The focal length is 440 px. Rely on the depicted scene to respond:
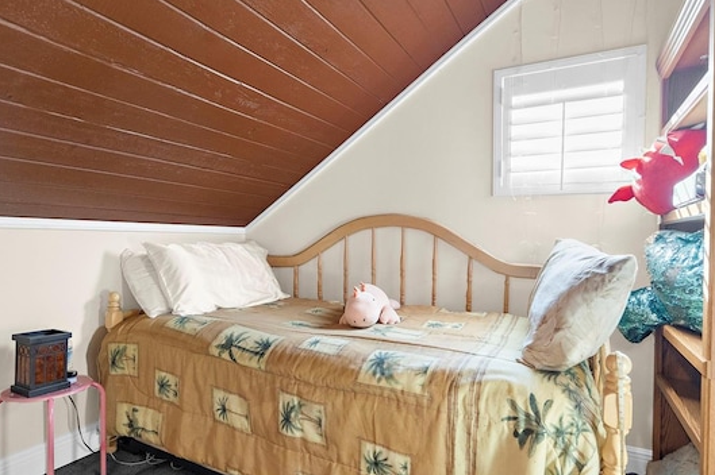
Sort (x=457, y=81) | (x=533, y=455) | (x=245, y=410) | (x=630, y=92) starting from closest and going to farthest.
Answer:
(x=533, y=455)
(x=245, y=410)
(x=630, y=92)
(x=457, y=81)

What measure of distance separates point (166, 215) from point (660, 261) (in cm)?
208

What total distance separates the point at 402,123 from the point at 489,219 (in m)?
0.68

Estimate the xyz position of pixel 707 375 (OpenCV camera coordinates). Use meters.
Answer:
(0.78, 0.31, 0.98)

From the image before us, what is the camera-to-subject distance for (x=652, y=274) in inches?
54.3

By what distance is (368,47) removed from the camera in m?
1.83

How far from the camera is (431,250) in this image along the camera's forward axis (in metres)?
2.21

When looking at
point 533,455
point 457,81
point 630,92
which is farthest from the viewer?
point 457,81

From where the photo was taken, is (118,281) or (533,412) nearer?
(533,412)

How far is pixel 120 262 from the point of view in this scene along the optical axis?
2.04 metres

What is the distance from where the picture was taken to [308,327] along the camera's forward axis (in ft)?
5.66

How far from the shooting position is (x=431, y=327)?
172 centimetres

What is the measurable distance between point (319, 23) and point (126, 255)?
1.33m

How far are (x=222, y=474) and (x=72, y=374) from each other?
2.17 feet

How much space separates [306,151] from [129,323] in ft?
3.85

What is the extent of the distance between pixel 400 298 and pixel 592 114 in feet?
4.01

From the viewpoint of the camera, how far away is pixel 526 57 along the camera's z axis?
2.03 metres

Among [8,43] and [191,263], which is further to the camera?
[191,263]

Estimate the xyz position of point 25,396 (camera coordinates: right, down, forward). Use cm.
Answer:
(-109, 52, 141)

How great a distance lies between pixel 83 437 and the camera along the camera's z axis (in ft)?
6.23

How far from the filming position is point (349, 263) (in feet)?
7.94

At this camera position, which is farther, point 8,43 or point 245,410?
point 245,410

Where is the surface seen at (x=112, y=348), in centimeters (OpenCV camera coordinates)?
(-104, 47, 183)
